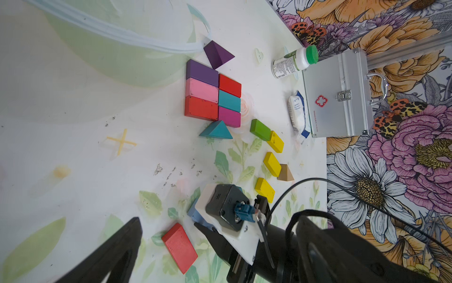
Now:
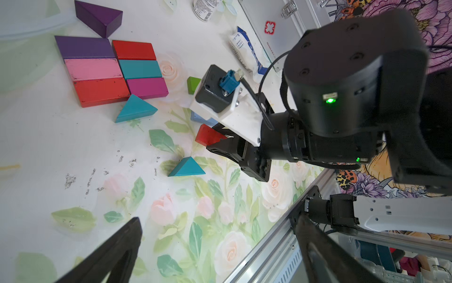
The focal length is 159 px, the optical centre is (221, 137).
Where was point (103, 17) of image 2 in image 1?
[223, 57]
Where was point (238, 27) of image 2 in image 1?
[298, 92]
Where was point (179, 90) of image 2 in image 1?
[245, 126]
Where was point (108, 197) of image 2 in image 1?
[175, 194]
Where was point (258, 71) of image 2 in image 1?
[302, 133]
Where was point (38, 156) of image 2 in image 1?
[147, 142]
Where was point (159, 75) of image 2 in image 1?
[238, 110]
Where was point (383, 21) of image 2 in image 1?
moved
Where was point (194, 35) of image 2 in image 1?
[266, 86]
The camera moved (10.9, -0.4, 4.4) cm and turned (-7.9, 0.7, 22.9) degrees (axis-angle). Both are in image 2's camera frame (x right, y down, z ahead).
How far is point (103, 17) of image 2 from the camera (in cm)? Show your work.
Match in image 1: (223, 57)
Lens distortion: small, but non-square pixels can throw off triangulation
Depth by eye: about 22.9 cm
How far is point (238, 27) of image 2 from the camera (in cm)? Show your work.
Match in image 1: (298, 92)
Lens distortion: small, but non-square pixels can throw off triangulation
Depth by eye: about 43.7 cm
